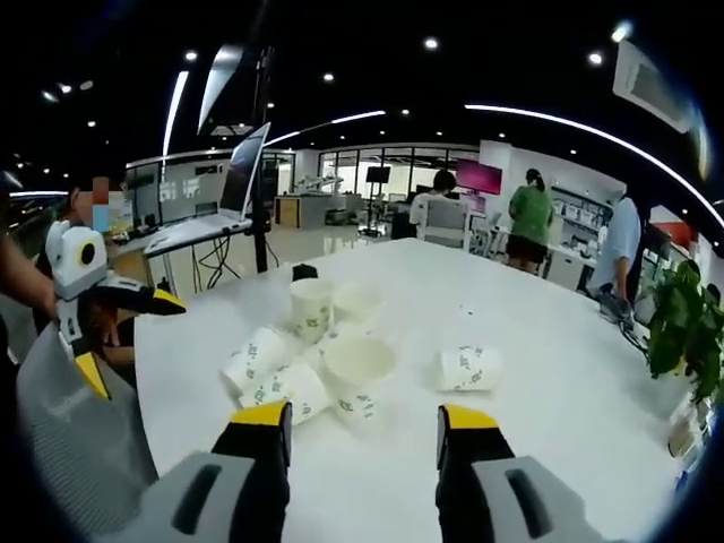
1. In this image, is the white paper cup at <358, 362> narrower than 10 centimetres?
Yes
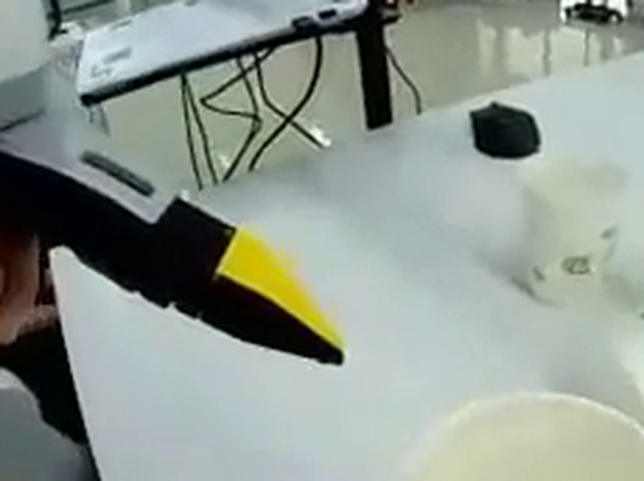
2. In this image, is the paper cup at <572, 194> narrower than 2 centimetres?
No
